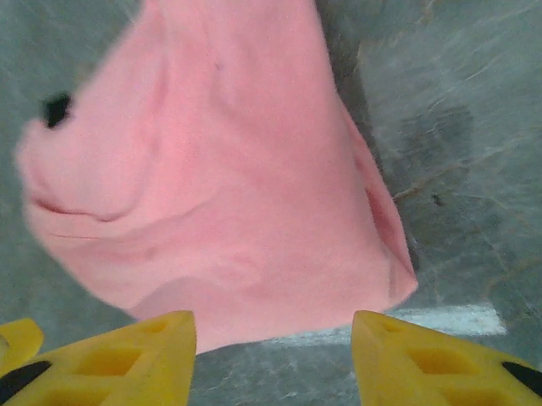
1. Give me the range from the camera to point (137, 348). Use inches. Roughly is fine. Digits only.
3
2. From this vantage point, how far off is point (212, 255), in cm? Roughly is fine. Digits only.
16
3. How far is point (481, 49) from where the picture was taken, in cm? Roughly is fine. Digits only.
13
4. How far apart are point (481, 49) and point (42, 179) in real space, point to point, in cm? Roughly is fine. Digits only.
22
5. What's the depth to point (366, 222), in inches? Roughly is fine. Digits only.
5
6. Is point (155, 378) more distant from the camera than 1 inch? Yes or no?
yes
